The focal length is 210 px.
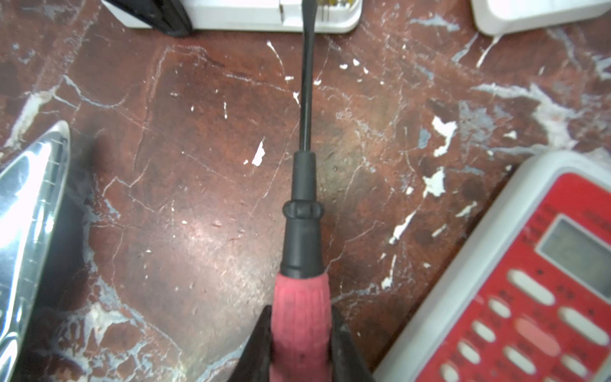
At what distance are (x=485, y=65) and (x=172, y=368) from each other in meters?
0.199

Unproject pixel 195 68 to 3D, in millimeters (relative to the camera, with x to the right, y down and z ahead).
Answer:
(-55, -62, 116)

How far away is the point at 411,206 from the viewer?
3.85 inches

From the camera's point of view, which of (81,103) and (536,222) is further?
(81,103)

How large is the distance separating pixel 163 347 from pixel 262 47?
150 mm

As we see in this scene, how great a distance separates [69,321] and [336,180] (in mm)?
154

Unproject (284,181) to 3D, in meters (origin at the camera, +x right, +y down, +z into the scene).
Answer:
(-0.007, -0.005, 0.105)

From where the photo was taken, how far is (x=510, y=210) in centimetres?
8.0

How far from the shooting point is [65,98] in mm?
124

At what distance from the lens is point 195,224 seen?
0.109m

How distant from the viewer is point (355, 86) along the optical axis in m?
0.105

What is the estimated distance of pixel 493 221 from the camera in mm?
83

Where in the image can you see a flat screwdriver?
(303, 212)

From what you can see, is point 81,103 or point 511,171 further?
point 81,103

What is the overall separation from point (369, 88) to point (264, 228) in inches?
3.20

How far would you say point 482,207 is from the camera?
95 millimetres

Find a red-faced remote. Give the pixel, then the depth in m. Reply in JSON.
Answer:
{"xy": [513, 280], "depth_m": 0.075}

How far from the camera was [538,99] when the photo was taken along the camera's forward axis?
0.095 meters
